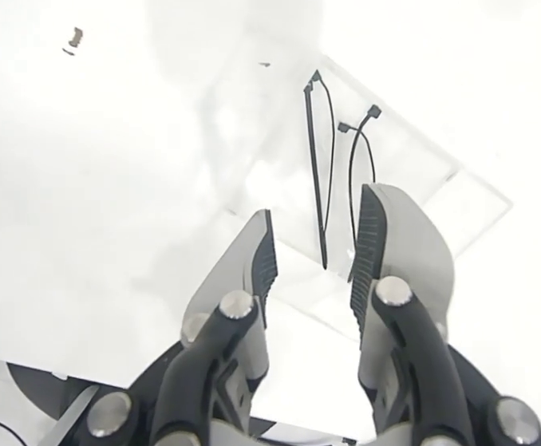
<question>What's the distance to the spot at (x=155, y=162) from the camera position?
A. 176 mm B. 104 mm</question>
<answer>A.</answer>
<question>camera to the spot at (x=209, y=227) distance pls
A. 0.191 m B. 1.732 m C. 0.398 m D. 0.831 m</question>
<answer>A.</answer>
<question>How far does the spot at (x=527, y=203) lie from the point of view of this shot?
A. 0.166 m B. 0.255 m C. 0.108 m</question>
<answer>A.</answer>
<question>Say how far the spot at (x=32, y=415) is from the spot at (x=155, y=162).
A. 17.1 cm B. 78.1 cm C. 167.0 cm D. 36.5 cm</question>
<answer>C.</answer>
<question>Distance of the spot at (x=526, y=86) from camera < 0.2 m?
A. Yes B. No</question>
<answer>A.</answer>
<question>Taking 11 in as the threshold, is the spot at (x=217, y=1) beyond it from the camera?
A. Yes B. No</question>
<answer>B.</answer>
